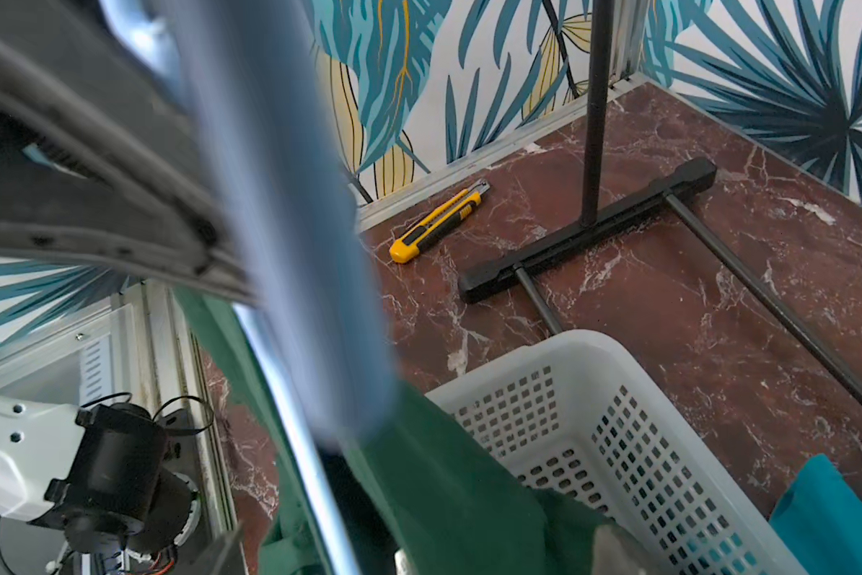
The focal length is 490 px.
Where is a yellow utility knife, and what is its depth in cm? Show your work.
Position in the image: (431, 229)
Opposite edges: (392, 259), (489, 185)
Size in pixels = √((489 - 392)² + (259 - 185)²) = 122 px
Real size ≈ 15.7 cm
Distance from the camera = focal length × real size / size in pixels = 490 × 15.7 / 122 = 63.1 cm
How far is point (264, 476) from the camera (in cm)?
46.8
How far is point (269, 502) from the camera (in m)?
0.452
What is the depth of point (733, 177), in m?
0.579
